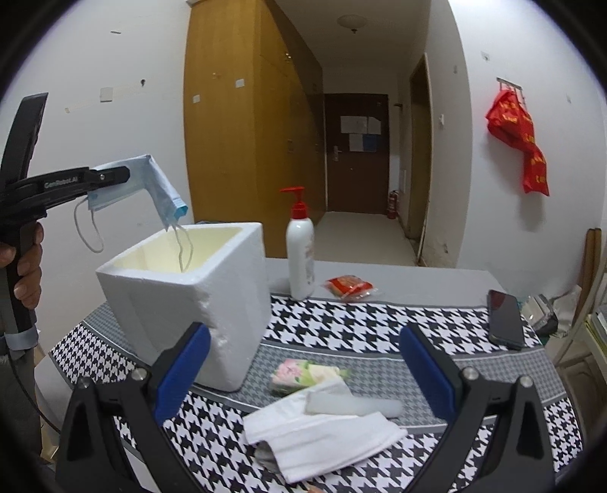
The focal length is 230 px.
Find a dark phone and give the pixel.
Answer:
[504, 318]

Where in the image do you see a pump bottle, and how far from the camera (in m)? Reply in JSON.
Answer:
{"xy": [300, 247], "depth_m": 0.383}

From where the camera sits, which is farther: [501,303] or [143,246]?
[501,303]

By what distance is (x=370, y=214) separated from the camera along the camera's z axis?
3.787 metres

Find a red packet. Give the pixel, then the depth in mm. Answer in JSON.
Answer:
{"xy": [349, 286], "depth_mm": 420}

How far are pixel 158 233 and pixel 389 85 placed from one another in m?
3.993

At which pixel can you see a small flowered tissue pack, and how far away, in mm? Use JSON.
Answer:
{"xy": [299, 375], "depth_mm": 233}

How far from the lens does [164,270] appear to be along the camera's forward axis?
32.0 centimetres

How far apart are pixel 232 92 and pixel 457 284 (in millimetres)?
1572

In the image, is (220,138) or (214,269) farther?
(220,138)

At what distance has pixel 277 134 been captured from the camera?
1621 mm

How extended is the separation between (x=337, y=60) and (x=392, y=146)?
169.3 centimetres

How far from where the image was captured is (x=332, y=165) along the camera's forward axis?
11.874 feet

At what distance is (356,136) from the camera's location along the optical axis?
3.313 metres

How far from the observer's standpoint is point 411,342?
9.5 cm

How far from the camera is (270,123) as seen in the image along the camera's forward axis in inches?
57.82

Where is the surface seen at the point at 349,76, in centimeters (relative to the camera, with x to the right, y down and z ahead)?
(74.5, -295.0, 286.3)

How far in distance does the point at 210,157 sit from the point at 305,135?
1.348 metres

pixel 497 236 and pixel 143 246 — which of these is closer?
pixel 143 246

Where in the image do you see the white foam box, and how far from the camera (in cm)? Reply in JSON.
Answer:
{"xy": [189, 299], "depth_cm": 18.4}

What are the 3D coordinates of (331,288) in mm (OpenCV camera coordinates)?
(55, 60, 457)

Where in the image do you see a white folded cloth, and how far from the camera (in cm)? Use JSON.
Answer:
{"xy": [323, 432], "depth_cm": 16.5}

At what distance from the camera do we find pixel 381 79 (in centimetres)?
275.7
